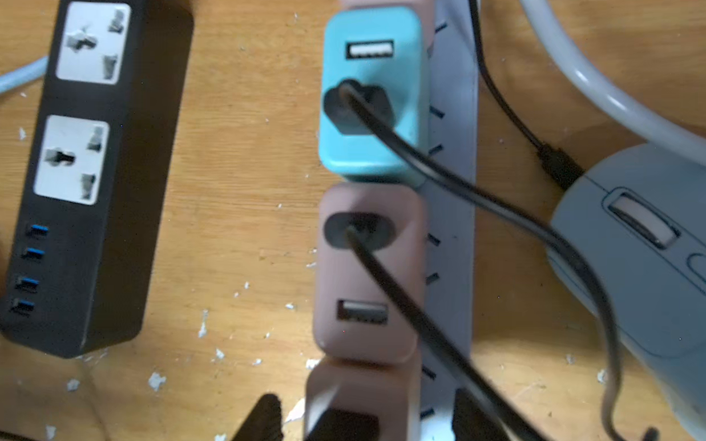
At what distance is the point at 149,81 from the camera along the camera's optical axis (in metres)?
0.169

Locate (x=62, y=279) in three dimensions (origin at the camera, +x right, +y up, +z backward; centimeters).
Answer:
(-12.4, -2.3, -16.7)

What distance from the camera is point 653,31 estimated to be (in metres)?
0.143

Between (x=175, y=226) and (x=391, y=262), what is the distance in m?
0.140

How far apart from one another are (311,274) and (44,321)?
0.115m

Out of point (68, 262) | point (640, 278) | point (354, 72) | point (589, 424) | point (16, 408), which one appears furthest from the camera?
point (16, 408)

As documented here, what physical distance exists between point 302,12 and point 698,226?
17.0cm

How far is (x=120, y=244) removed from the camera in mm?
170

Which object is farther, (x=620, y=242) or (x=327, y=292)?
(x=620, y=242)

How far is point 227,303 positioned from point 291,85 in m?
0.100

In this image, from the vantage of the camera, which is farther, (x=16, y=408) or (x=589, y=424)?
(x=16, y=408)

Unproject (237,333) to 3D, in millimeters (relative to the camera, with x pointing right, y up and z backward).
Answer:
(-53, -48, -180)

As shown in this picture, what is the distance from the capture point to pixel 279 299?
0.176 meters

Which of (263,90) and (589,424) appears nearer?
(589,424)

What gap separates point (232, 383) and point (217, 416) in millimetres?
16

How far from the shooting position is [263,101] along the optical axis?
18.0cm

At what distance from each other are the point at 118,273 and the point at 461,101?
160 millimetres

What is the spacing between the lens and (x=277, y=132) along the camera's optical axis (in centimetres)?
17.8

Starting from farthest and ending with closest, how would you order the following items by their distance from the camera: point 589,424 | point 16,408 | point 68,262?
point 16,408, point 68,262, point 589,424

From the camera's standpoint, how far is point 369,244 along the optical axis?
88mm

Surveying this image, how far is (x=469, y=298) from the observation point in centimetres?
13.2

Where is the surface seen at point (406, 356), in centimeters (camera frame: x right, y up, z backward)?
(1.2, -2.9, -9.0)

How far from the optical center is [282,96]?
178 mm
